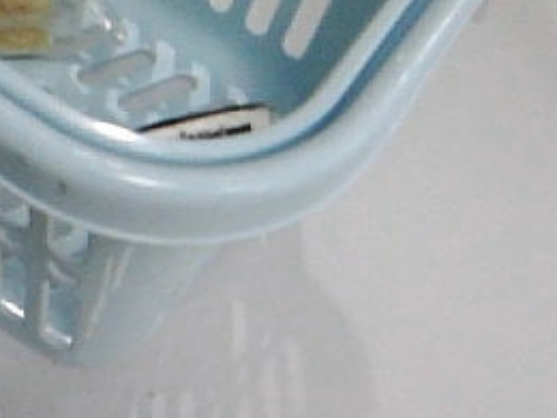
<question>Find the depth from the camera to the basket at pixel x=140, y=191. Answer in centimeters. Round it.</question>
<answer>Approx. 21 centimeters</answer>
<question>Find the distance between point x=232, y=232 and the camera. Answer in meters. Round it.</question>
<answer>Approx. 0.23 meters</answer>
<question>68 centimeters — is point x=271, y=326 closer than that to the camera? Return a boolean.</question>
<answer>True</answer>
